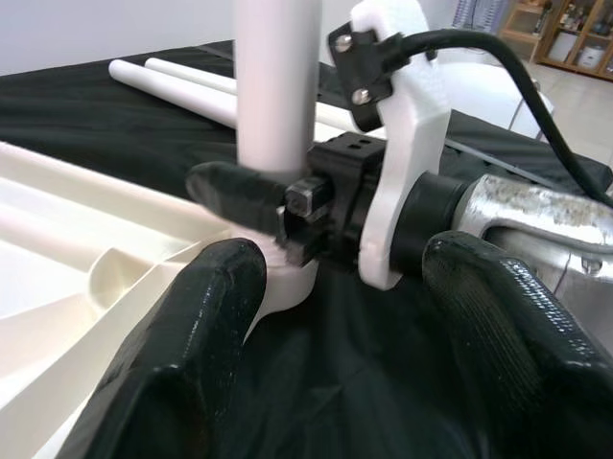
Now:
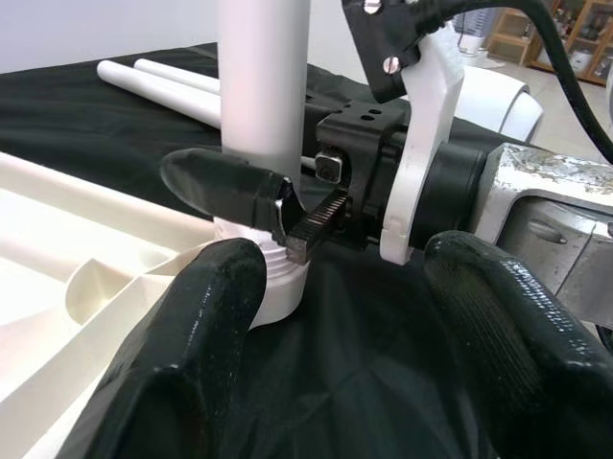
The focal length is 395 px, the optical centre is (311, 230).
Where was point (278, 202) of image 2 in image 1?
moved
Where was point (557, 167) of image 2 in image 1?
moved
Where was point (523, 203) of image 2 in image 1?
moved
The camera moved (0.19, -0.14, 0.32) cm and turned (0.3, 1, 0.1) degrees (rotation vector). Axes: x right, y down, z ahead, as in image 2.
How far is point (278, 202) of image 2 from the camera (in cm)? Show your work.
In image 1: it moved, so can't triangulate
Depth by eye ≈ 13.6 cm
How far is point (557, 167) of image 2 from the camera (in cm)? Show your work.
In image 1: it moved, so can't triangulate
Depth by eye ≈ 12.6 cm
